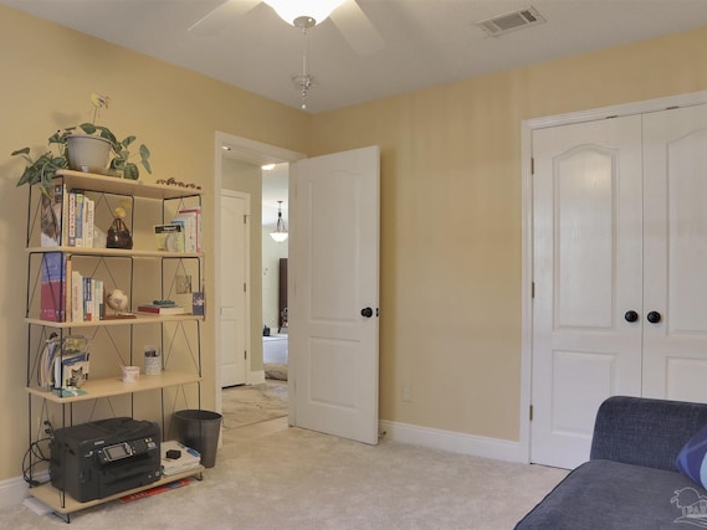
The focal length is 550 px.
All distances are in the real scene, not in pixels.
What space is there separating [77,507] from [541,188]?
3.12 meters

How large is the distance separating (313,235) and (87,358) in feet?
6.42

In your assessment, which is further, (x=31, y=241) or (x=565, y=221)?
(x=565, y=221)

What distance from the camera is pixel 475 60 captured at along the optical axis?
136 inches

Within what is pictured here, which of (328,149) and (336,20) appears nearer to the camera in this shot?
(336,20)

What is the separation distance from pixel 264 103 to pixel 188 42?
996mm

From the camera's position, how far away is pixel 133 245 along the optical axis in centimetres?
333

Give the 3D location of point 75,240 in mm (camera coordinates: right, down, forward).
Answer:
(-1351, -121, 2658)

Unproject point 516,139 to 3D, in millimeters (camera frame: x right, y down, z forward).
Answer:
(1057, -815, 3613)

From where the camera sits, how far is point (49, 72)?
9.61 ft

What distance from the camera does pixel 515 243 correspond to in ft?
11.8

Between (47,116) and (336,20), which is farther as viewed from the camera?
(47,116)

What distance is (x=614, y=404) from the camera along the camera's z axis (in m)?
2.17

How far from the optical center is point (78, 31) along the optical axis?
304cm

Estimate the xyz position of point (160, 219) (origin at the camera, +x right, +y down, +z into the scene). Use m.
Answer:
(-1.22, -0.29, 3.47)

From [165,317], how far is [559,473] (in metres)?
2.50

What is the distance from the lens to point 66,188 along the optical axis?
2719mm

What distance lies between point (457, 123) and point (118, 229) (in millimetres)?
2317

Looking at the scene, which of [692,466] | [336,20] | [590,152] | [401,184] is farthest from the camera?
[401,184]

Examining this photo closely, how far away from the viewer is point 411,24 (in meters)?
2.95

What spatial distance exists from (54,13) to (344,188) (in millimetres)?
2100

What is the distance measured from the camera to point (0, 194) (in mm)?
2738

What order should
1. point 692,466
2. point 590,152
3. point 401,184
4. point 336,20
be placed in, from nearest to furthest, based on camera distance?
1. point 692,466
2. point 336,20
3. point 590,152
4. point 401,184
